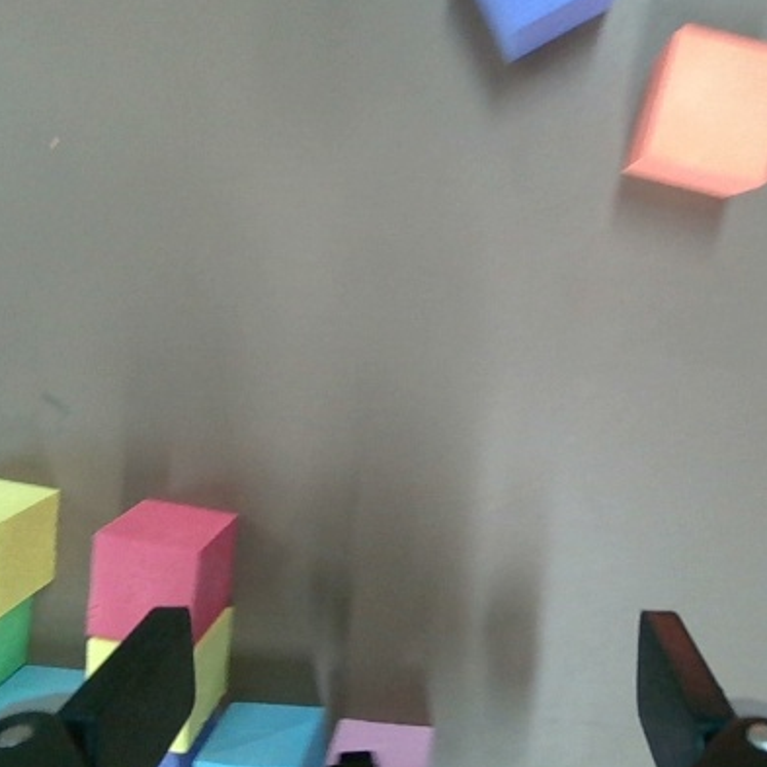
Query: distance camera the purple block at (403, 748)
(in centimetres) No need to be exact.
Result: 45
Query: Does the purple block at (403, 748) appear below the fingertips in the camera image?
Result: yes
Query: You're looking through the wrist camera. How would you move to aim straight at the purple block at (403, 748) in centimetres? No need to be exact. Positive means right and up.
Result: -3, -19
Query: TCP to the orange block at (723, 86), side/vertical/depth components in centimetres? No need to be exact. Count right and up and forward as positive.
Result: +13, +18, +21
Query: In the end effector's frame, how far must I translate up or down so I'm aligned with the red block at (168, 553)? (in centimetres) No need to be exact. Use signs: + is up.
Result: -6
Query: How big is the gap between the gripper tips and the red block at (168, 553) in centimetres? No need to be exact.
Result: 29
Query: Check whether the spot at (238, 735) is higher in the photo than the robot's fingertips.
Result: no
